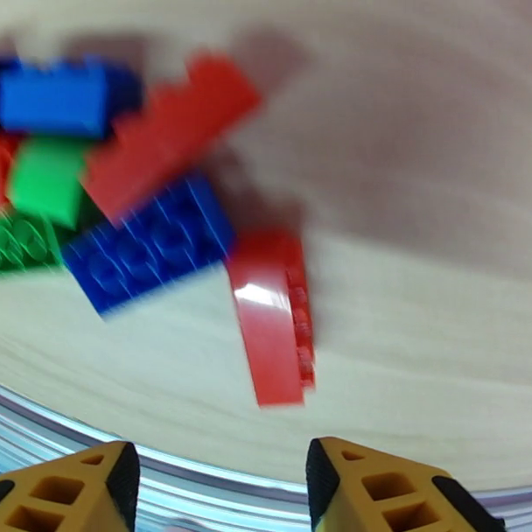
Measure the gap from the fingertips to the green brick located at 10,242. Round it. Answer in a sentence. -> From the fingertips, the distance to the green brick located at 10,242 comes to 13cm.
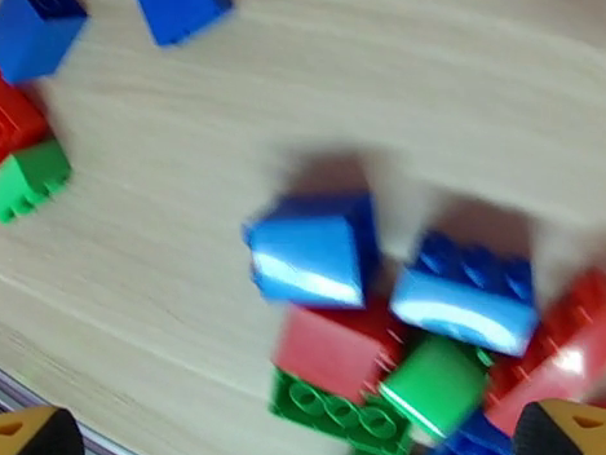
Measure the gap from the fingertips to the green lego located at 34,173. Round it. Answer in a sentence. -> From the fingertips, the distance to the green lego located at 34,173 comes to 20cm.
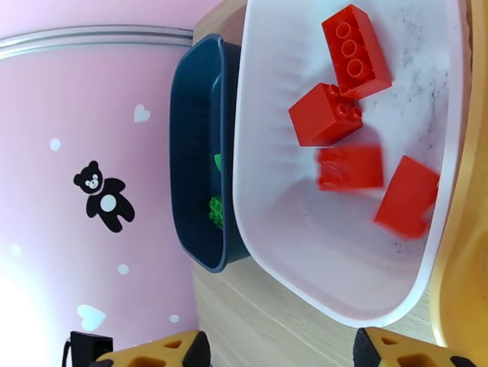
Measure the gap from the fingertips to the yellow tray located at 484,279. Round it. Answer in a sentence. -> From the fingertips, the distance to the yellow tray located at 484,279 comes to 12cm.
